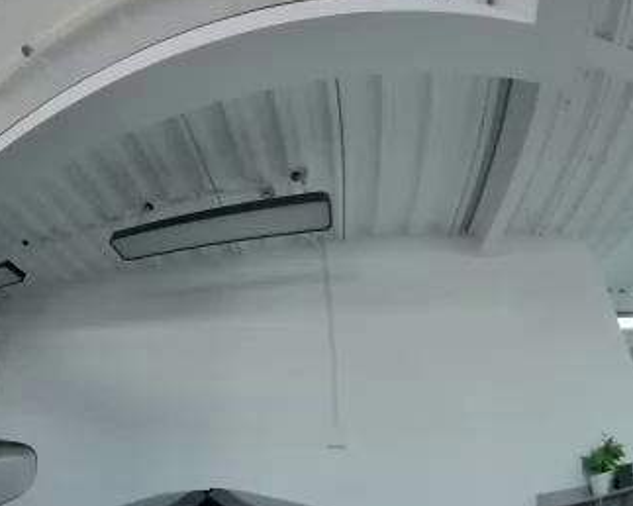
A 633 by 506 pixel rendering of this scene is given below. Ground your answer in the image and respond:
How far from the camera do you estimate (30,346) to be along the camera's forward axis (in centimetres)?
165.5

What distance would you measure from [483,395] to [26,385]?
10.359 feet

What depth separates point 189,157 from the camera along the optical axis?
153.1 centimetres

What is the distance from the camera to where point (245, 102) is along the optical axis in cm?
138.6

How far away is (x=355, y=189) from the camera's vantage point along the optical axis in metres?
1.84

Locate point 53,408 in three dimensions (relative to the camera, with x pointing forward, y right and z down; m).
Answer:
(1.291, -1.782, 1.006)

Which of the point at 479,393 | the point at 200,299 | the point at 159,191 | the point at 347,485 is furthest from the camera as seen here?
the point at 200,299

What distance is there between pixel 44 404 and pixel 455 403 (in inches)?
105.72

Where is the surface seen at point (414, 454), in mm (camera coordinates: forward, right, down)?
(1245, 533, 899)

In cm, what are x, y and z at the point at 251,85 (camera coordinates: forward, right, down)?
(112.2, -20.6, -65.1)

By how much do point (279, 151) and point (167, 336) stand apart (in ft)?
4.28

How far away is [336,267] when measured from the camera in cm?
200.7

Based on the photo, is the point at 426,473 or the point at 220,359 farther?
the point at 220,359

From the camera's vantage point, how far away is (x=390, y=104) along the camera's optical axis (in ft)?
4.86

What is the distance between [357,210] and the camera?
197.2 centimetres

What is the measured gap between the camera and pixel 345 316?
1762mm

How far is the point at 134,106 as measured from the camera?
105.6 cm

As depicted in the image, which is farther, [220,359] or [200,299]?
[200,299]

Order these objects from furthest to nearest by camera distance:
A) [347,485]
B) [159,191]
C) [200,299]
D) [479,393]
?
[200,299] > [159,191] > [479,393] > [347,485]

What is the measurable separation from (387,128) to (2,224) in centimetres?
262.2

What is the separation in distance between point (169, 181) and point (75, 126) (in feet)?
2.08

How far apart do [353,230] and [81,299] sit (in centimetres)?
224.9
